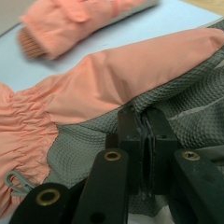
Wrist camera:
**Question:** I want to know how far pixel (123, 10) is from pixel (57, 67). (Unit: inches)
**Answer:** About 4.4 inches, straight-line.

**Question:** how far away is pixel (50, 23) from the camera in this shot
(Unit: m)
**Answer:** Maybe 0.237 meters.

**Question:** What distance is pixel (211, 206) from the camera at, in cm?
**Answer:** Close to 4.7 centimeters.

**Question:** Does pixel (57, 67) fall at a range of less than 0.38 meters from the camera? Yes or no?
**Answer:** Yes.

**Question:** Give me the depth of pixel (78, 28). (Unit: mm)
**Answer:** It's 246 millimeters away.

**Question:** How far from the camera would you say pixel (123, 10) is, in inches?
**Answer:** That's 10.3 inches.

